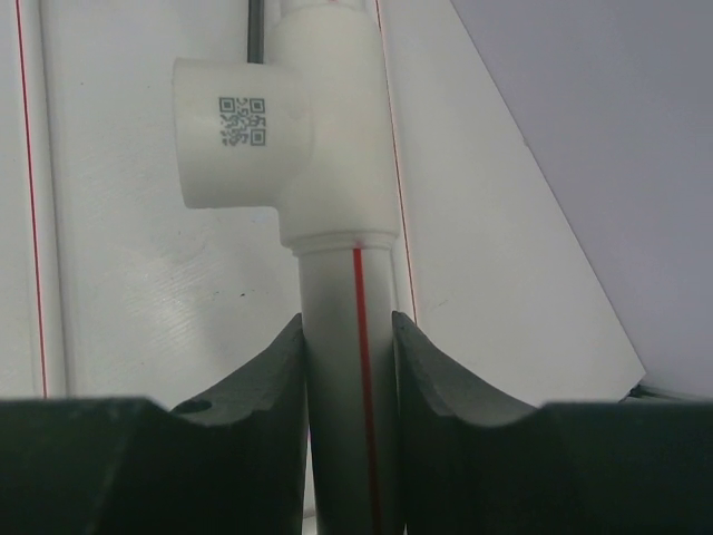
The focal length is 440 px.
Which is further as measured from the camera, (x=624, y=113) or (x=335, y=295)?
(x=624, y=113)

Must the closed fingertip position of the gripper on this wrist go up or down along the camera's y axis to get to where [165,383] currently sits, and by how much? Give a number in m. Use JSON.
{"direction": "down", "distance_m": 0.096}

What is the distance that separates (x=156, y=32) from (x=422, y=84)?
328 mm

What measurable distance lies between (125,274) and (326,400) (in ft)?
1.334

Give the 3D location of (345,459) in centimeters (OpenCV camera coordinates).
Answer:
(-0.3, 4.7, 10.9)

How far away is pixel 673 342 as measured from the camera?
605mm

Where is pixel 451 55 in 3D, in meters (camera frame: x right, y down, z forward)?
(0.131, -0.306, 0.605)

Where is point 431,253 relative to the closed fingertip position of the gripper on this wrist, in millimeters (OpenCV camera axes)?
(97, -44, 413)

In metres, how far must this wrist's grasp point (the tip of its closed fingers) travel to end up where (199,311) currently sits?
0.358

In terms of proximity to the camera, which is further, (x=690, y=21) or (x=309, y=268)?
(x=690, y=21)

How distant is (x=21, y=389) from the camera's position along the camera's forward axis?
40.5cm

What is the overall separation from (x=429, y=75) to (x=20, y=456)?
635 mm

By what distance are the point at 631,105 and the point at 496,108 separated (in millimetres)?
180

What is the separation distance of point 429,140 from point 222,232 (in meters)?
0.294

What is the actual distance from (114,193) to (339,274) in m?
0.428

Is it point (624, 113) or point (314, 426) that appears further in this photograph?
point (624, 113)

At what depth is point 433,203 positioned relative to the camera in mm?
570

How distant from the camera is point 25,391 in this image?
1.331 feet

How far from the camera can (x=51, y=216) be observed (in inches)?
16.55

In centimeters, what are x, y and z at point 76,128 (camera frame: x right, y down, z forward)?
(-28.9, -14.9, 44.2)

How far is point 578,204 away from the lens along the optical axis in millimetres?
617

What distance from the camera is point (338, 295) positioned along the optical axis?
11.0 cm

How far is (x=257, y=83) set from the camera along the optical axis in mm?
99

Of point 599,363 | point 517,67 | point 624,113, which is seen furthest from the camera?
point 599,363

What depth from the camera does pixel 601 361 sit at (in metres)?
0.642

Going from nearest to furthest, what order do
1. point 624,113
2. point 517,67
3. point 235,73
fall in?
point 235,73 < point 624,113 < point 517,67

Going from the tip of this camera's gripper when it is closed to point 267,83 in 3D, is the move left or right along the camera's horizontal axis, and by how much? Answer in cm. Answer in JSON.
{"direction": "left", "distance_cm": 2.0}
